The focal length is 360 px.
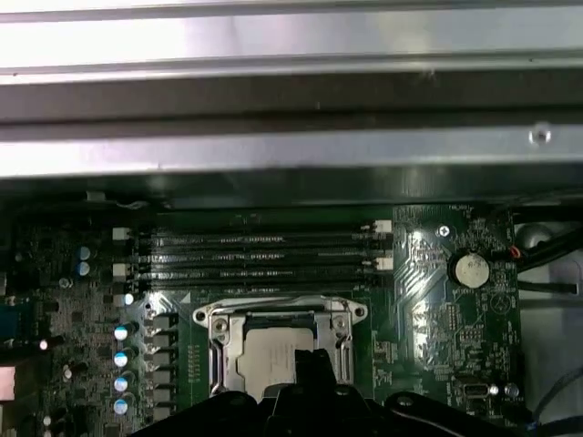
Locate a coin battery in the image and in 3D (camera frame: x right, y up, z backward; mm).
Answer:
(471,268), at (105, -27, -209)

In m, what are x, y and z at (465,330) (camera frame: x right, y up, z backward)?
(0.103, -0.064, -0.212)

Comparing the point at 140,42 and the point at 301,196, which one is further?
the point at 140,42

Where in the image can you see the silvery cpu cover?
[219, 340]

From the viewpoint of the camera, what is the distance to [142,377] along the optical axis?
8.31 inches

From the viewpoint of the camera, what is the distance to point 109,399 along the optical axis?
21.1cm

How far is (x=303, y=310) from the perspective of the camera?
0.21 m

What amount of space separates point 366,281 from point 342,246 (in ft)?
0.08

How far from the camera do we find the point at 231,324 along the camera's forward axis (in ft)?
0.68

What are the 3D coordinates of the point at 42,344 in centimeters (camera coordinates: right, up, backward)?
(-14.1, -6.9, -20.2)

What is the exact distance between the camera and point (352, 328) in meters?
0.21

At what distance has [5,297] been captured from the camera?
0.21m

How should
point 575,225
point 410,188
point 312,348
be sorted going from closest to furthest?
point 410,188
point 312,348
point 575,225

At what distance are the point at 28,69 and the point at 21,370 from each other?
0.20 metres

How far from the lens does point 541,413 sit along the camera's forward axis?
0.22 meters

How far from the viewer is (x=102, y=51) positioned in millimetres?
247

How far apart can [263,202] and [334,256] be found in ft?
0.17

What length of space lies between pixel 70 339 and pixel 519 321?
269mm

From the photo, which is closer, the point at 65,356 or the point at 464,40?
the point at 65,356
